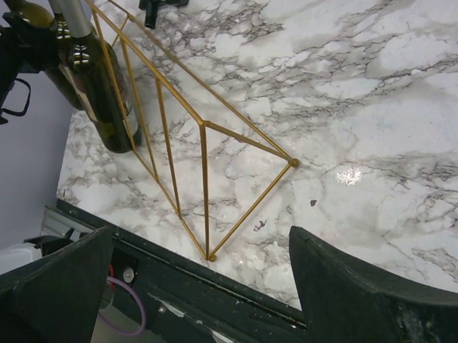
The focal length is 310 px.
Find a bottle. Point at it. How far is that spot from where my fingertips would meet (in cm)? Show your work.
Where the fingertips would meet: pixel (199, 233), depth ≈ 14.9 cm
Bottle: pixel (86, 55), depth ≈ 44.1 cm
Ahead = object depth - fingertip depth = 44.1 - 14.9 = 29.2 cm
Right of the fingertips ≈ -17.3 cm
Down from the fingertips ≈ -21.6 cm
Total distance = √(ahead² + right² + down²) = √(29.2² + (-17.3)² + (-21.6)²) = 40.2 cm
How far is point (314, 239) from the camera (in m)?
0.120
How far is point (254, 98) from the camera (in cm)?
46.9
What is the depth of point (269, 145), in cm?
44.8
